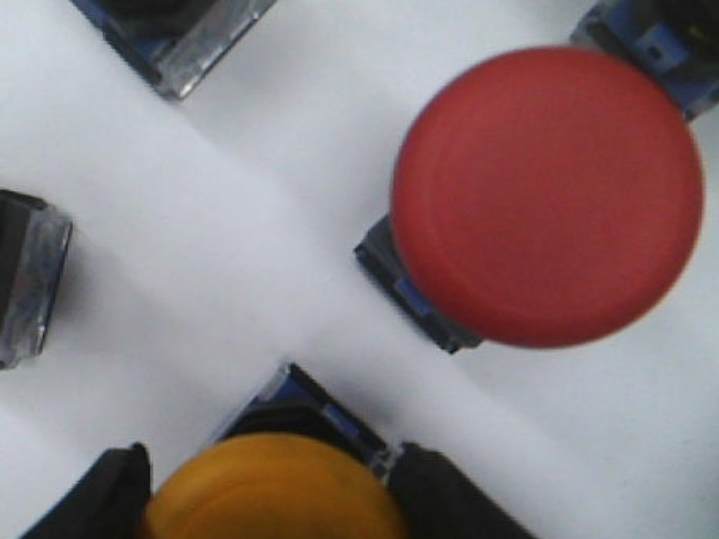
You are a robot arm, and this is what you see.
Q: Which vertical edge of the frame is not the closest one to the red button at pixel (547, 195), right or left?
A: left
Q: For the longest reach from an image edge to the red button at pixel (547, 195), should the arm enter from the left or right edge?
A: left
